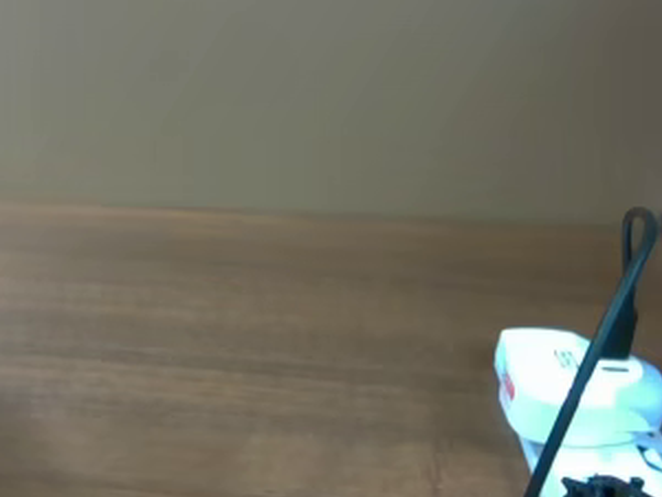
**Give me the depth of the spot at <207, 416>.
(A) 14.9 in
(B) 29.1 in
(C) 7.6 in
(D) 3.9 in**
A

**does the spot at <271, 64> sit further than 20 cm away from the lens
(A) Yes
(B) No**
A

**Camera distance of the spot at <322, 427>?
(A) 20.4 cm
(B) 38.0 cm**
B

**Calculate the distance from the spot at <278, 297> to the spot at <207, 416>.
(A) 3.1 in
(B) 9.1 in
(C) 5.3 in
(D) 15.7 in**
C

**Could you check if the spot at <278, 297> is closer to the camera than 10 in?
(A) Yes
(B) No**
B

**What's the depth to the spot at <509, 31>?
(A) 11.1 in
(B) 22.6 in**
B

